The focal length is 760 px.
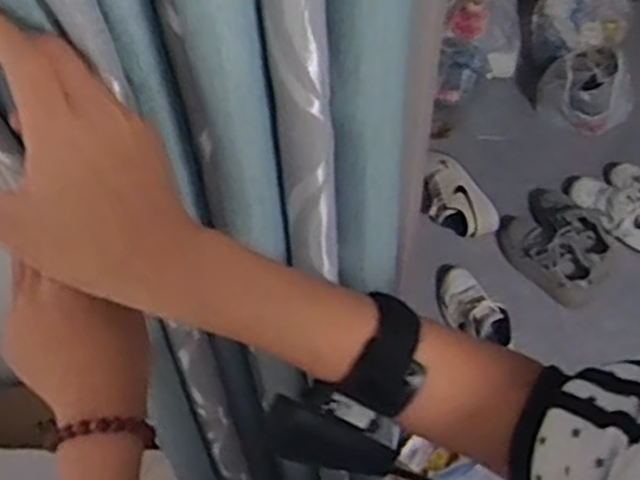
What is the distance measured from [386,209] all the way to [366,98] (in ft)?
0.355

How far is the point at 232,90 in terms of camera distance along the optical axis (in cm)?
36.4

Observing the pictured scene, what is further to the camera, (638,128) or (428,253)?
(638,128)

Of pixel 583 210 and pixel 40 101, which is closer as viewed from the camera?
pixel 40 101

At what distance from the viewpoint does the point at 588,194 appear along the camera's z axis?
1.816 meters

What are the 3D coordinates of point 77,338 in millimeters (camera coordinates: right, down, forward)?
(-133, 54, 425)

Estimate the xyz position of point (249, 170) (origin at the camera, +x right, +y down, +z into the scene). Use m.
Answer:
(-0.038, -0.038, 0.413)

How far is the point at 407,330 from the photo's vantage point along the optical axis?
1.266 ft

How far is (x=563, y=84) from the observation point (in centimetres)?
186.4

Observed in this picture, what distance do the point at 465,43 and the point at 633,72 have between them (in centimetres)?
46.2

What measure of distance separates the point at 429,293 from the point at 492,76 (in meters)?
0.675

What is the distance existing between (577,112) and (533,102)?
13.5 centimetres

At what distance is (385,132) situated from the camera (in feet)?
1.416

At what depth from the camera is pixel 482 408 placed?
0.389 meters

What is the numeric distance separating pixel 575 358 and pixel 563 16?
895mm

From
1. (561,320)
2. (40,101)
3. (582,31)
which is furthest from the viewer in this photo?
(582,31)

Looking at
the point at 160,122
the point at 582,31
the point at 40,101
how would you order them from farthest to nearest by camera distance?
the point at 582,31, the point at 160,122, the point at 40,101

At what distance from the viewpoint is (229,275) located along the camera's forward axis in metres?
0.361

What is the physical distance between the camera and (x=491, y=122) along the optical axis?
6.763 ft

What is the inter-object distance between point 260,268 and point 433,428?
122 mm

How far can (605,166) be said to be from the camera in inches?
73.37

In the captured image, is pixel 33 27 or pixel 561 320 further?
pixel 561 320

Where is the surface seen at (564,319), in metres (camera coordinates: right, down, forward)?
(0.532, 0.173, 1.632)
